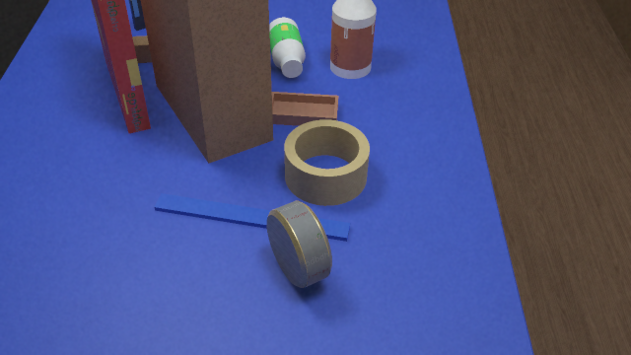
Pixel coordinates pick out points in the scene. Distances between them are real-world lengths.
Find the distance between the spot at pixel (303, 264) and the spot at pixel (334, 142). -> 22.7 cm.
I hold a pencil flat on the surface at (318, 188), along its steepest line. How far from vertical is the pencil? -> 0 degrees.
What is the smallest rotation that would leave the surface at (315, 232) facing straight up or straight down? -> 30 degrees.
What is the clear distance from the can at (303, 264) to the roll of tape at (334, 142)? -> 5.8 cm.
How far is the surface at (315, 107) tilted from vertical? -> 88 degrees.
